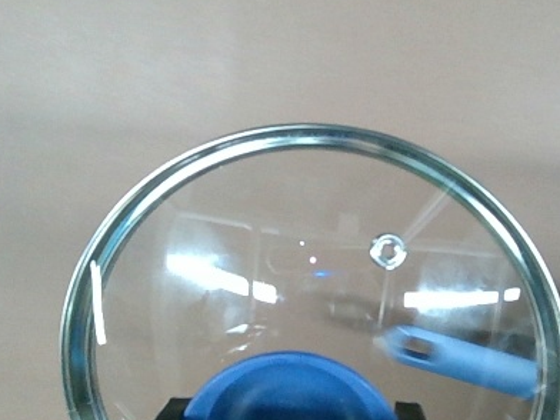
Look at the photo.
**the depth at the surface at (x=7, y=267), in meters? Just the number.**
0.522

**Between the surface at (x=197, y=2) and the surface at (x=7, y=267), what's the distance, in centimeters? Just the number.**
29.2

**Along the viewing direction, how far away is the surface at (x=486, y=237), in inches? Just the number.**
8.5

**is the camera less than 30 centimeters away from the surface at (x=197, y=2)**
No.

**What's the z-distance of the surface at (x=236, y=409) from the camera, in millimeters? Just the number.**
140

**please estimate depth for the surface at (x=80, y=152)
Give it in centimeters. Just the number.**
49.5

